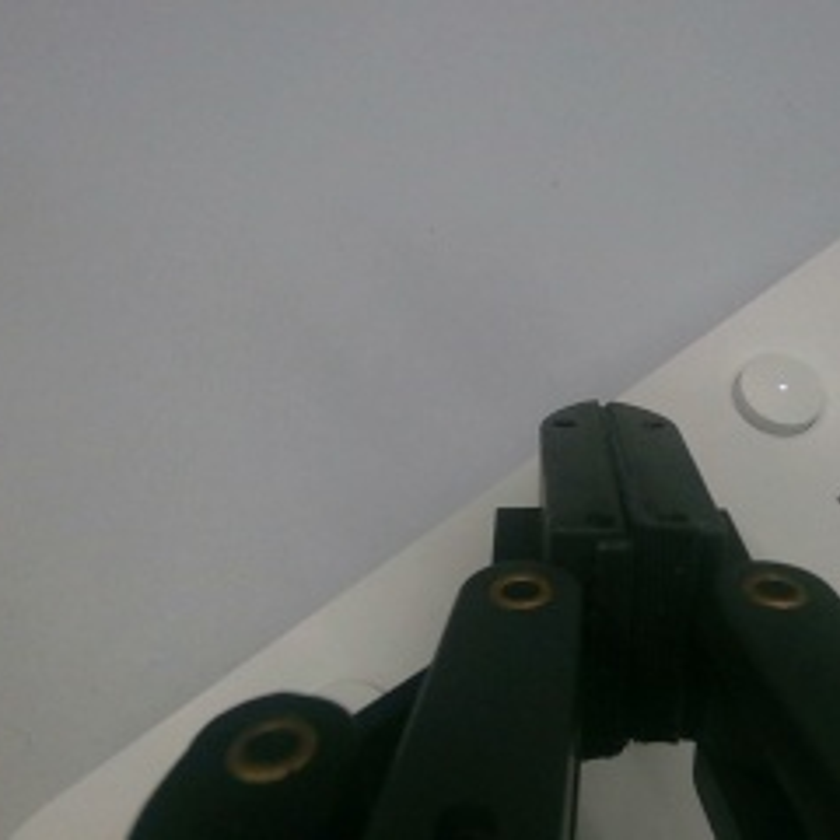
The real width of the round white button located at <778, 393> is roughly 1.5 centimetres.
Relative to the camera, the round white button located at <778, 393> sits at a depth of 12.6 centimetres.
